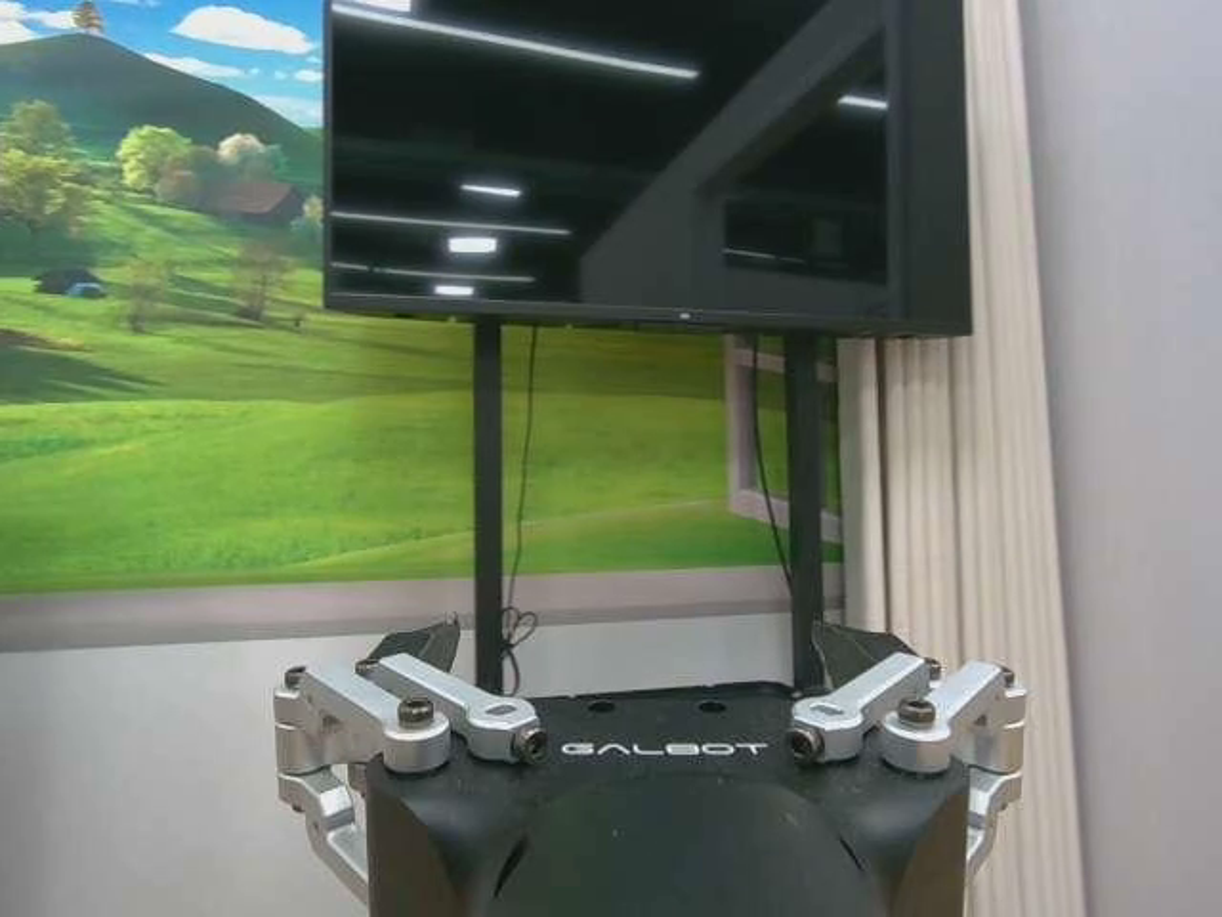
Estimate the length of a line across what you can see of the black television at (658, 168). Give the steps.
True size ≈ 94.2 cm
Endpoints: (325, 168), (963, 168)
Apparent size = 963 − 325 = 638 px
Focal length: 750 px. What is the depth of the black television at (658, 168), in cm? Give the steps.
Distance from the camera = focal length × true size ÷ apparent size = 750 × 94.2 ÷ 638 = 110.7 cm
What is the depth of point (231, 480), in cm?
115.1
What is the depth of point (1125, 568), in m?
1.182
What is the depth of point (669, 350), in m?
1.294
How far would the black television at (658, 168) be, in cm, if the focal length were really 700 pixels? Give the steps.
Distance from the camera = focal length × true size ÷ apparent size = 700 × 94.2 ÷ 638 = 103.4 cm
